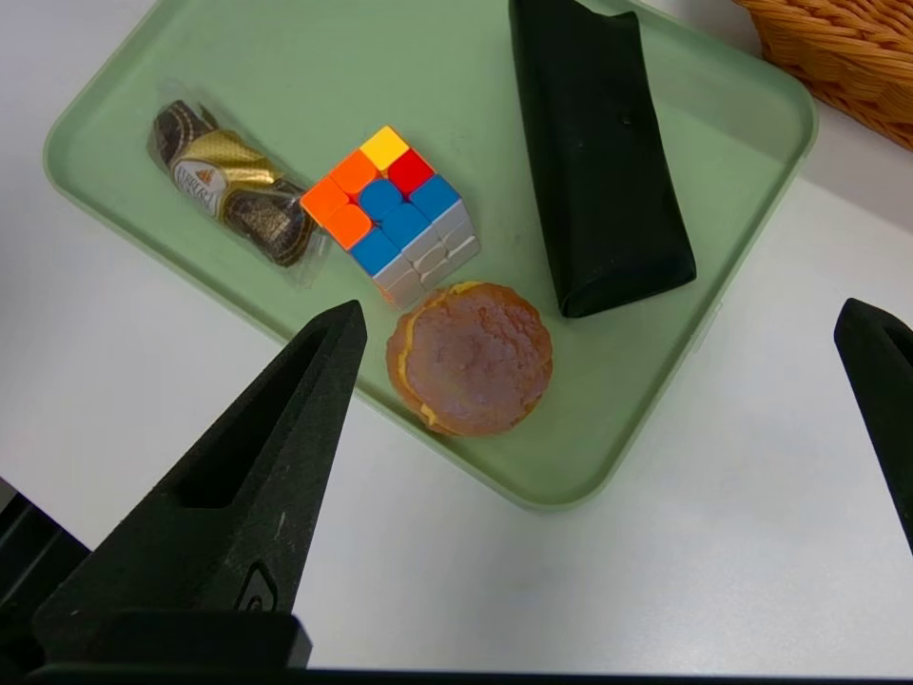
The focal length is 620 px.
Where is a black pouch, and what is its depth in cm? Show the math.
Location: (618, 245)
Edge pixels: (530, 162), (658, 131)
Span in pixels = √((658 − 530)² + (162 − 131)²) = 132 px
Physical span ≈ 6.6 cm
Depth = focal length × physical span / span in pixels = 620 × 6.6 / 132 = 31.0 cm
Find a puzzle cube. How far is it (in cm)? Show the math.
Location: (385, 205)
Edge pixels: (353, 258), (441, 177)
Span in pixels = √((441 − 353)² + (258 − 177)²) = 120 px
Physical span ≈ 5.4 cm
Depth = focal length × physical span / span in pixels = 620 × 5.4 / 120 = 27.9 cm
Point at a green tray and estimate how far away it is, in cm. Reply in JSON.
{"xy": [322, 69], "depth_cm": 36.7}
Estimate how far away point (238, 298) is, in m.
0.338
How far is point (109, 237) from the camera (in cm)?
35.4
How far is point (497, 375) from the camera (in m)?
0.264
